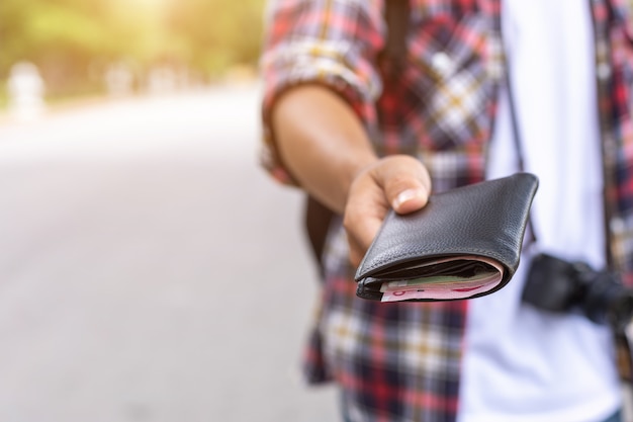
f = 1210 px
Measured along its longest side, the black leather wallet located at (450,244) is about 11.5 centimeters.
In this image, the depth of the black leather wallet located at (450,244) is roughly 69.8 centimeters.
